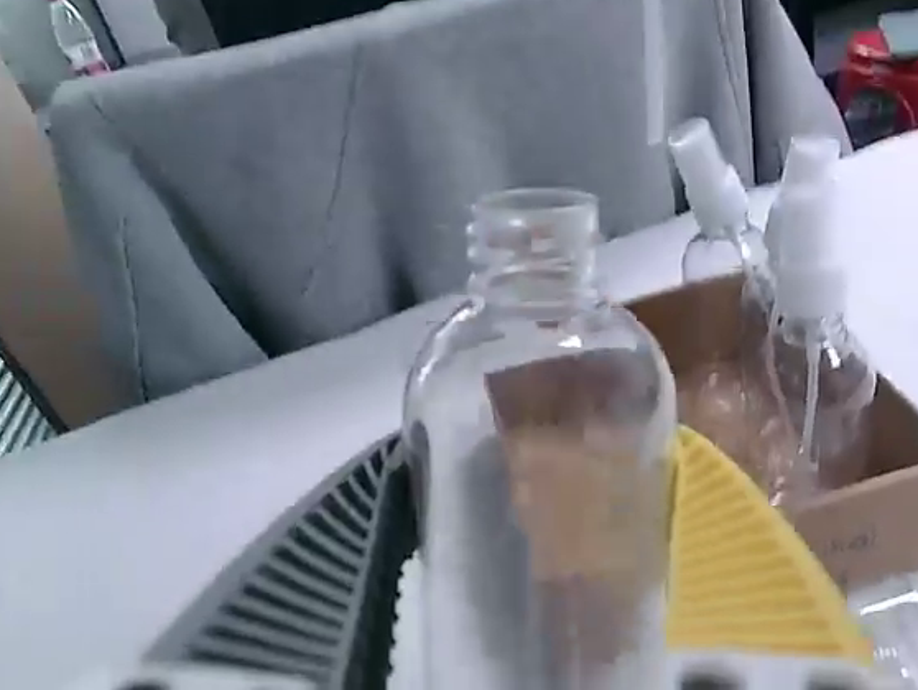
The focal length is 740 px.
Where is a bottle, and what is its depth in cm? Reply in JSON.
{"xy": [540, 410], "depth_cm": 9.1}
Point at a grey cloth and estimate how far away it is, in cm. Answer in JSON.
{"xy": [268, 195], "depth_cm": 36.3}
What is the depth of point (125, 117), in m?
0.33
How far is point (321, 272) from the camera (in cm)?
39.3
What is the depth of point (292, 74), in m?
0.35
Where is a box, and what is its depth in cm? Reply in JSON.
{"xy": [884, 526], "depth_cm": 24.4}
